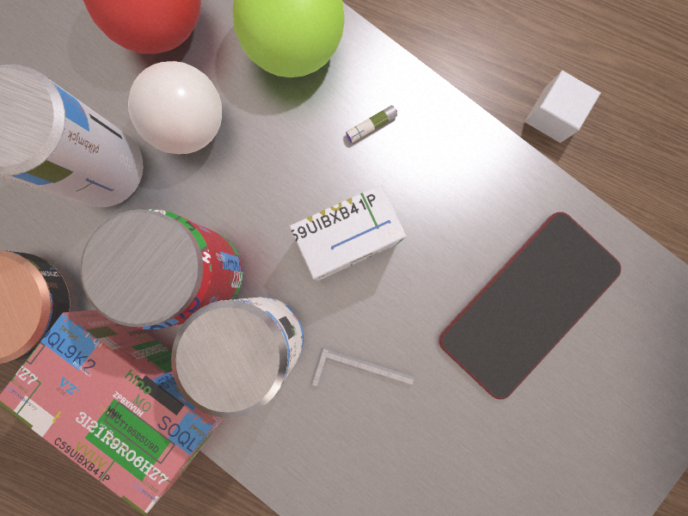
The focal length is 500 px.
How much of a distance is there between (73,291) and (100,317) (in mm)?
58

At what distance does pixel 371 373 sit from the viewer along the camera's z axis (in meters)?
0.393

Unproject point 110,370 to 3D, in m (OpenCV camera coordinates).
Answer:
(-0.152, 0.073, 0.324)

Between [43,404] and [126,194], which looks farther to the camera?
[126,194]

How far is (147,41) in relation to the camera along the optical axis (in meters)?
0.367

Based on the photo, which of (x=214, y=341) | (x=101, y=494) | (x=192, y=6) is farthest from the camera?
(x=101, y=494)

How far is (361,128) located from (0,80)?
24.0 centimetres

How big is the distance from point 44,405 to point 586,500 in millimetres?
404

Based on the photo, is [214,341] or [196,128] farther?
[196,128]

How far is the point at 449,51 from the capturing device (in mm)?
416

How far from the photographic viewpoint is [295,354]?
1.075 ft

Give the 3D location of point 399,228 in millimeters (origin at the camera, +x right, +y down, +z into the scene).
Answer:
(38, -20, 339)

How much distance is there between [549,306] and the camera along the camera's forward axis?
39.2cm

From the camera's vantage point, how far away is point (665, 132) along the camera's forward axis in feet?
1.352

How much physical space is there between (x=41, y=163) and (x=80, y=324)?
107 mm

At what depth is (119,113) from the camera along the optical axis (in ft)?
1.345

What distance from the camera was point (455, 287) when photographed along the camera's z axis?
401mm
